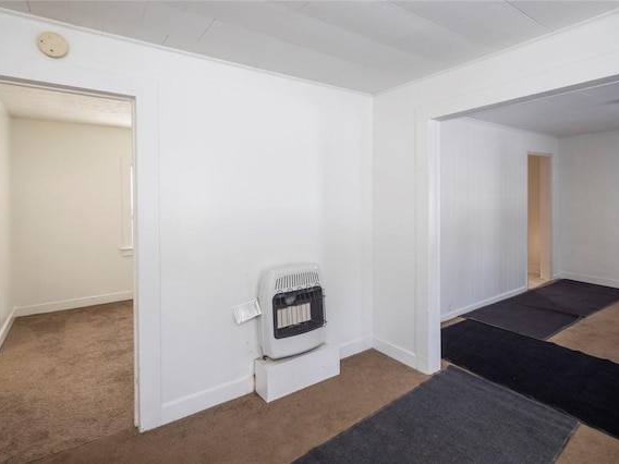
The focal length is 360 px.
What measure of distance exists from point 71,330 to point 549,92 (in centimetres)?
469

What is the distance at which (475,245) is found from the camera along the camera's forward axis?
14.3ft

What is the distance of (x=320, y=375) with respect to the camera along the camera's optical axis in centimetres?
267

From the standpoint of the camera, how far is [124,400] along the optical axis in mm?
2474

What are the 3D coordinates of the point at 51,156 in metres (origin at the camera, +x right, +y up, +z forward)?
(-3.18, 0.93, 4.38)

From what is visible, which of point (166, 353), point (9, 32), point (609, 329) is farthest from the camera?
point (609, 329)

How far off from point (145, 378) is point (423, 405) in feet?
5.81

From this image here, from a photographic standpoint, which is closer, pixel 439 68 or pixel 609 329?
pixel 439 68

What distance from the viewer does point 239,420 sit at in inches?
87.2

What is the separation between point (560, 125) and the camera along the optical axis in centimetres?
476

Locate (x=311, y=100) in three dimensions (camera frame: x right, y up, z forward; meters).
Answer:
(0.01, 1.02, 2.76)

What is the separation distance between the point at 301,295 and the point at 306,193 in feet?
2.60

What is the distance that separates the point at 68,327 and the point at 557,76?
15.9 ft

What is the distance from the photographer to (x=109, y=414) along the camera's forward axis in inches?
91.0

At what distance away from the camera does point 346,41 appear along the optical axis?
6.83 feet

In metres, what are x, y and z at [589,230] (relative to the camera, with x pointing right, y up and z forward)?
(4.39, 0.02, 5.58)

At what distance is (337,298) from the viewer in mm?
3029

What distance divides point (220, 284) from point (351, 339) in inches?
53.2

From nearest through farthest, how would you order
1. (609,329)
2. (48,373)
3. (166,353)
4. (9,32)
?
(9,32) < (166,353) < (48,373) < (609,329)

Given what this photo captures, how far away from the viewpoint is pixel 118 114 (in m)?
4.09

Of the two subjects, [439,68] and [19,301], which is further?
[19,301]

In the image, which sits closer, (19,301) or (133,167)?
(133,167)

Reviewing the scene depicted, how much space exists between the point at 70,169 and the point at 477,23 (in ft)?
15.5
